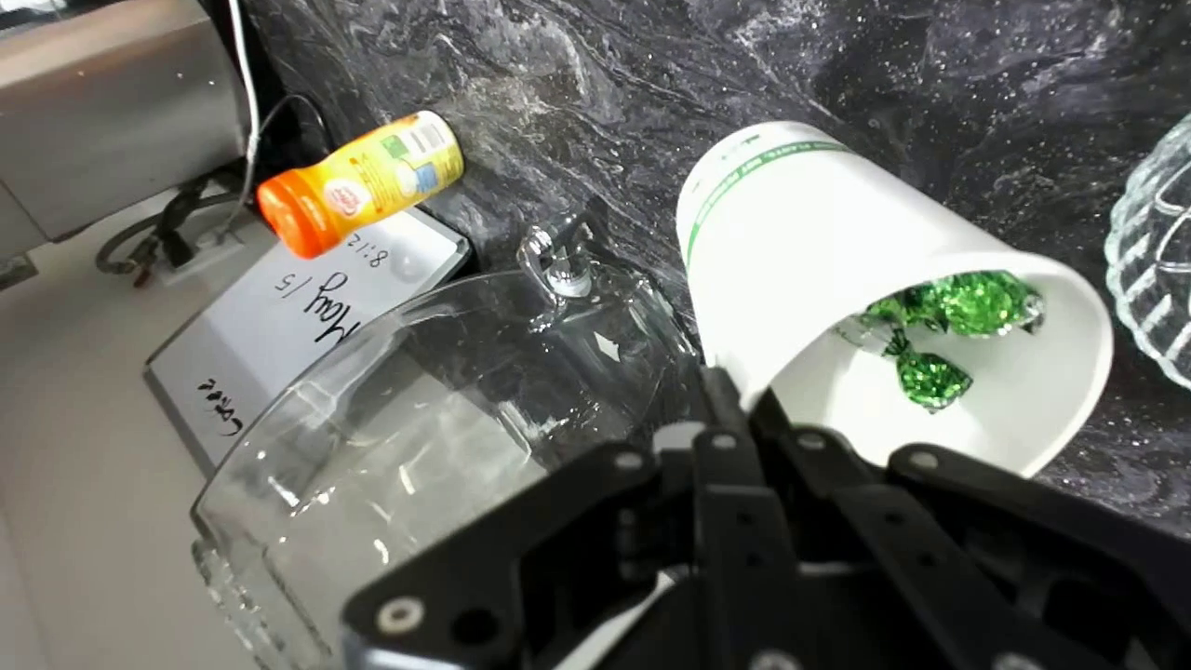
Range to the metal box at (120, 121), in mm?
roughly 851 millimetres

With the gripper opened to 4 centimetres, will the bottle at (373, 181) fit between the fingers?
no

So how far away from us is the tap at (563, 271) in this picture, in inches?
roughly 19.4 inches

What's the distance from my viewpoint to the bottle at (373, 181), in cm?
roughly 59.6 centimetres

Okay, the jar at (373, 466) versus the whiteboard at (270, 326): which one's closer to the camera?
the jar

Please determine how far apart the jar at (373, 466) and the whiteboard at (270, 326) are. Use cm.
roughly 43.4 centimetres

